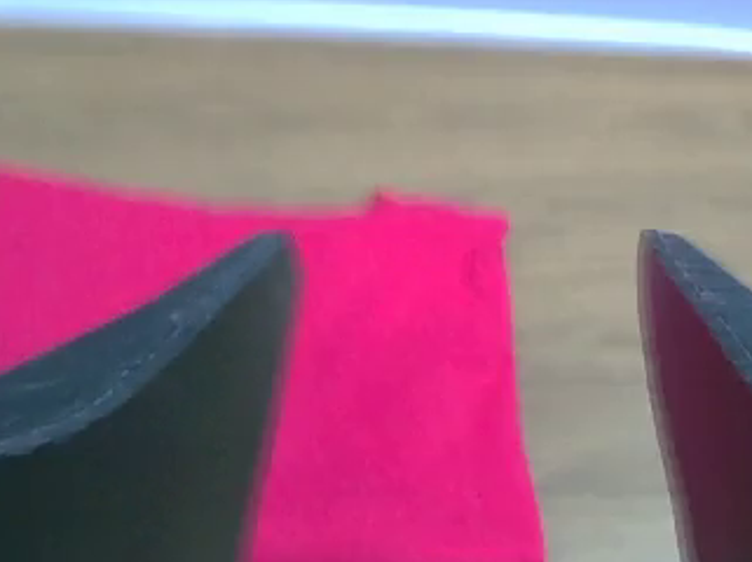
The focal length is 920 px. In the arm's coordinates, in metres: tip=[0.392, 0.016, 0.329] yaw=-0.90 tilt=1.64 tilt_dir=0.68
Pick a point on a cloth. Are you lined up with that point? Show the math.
Cloth: pixel (394, 488)
Spot straight below the gripper: below the image
Error right in the image ≈ 0.016 m
Error up in the image ≈ 0.078 m
Image right, in the arm's axes = (cos(yaw), sin(yaw)) = (cos(-0.90), sin(-0.90)) = (0.622, -0.783)
Image up, in the arm's axes = (-sin(yaw), cos(yaw)) = (0.783, 0.622)
Move = error right × image right + error up × image up = 0.016 × (0.622, -0.783) + 0.078 × (0.783, 0.622) = (0.071, 0.036) m
Goal = tip + move = (0.392, 0.016) + (0.071, 0.036) = (0.463, 0.052) m
Length of the move = √(0.071² + 0.036²) = 0.080 m
Lined up (within 0.02 m)? 0.080 ≥ 0.02, so no
